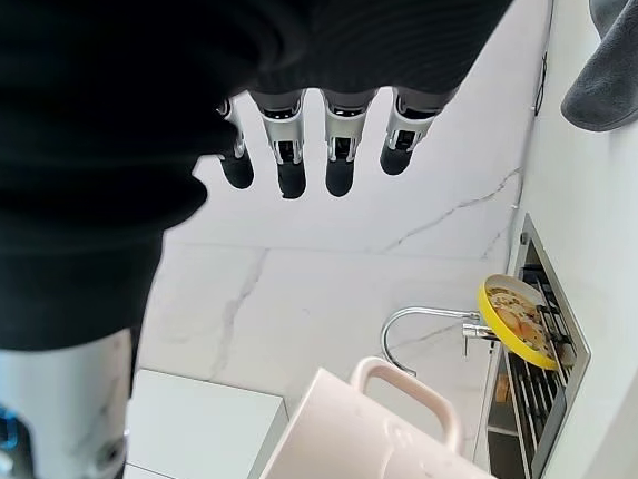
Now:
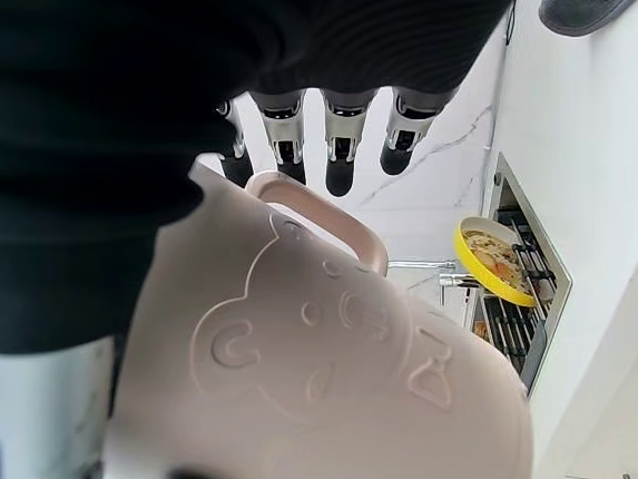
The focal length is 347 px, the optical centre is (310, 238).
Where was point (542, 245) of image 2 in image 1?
[563, 310]
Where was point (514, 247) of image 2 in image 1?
[539, 308]
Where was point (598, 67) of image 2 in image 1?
[616, 159]
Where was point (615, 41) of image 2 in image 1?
[630, 141]
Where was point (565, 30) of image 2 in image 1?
[585, 125]
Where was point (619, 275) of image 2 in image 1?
[631, 356]
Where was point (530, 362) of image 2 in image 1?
[549, 430]
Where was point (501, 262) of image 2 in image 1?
[525, 322]
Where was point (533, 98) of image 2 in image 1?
[558, 170]
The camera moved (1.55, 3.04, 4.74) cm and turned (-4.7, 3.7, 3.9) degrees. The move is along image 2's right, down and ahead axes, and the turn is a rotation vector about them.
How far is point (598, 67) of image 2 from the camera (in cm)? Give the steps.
Same point in image 1: (616, 159)
Lens distortion: small
With the camera's turn undone = (616, 159) rotated by (4.7, -3.7, -3.9) degrees = (578, 114)
Parallax in y = 114 - 67 = 47 px
Pixels from centre = 114 - 238 = -124 px
Depth = (focal length · move down - pixels from centre · move ahead) / parallax = (347 · 3.04 - (-124) · 4.74) / 47 = (1054.88 - (-587.76)) / 47 = 1642.64 / 47 = 34.9 cm
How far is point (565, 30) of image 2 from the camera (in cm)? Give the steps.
Same point in image 1: (585, 125)
Lens distortion: small
With the camera's turn undone = (585, 125) rotated by (4.7, -3.7, -3.9) degrees = (549, 81)
Parallax in y = 81 - 30 = 51 px
Pixels from centre = 81 - 238 = -157 px
Depth = (focal length · move down - pixels from centre · move ahead) / parallax = (347 · 3.04 - (-157) · 4.74) / 51 = (1054.88 - (-744.18)) / 51 = 1799.06 / 51 = 35.3 cm
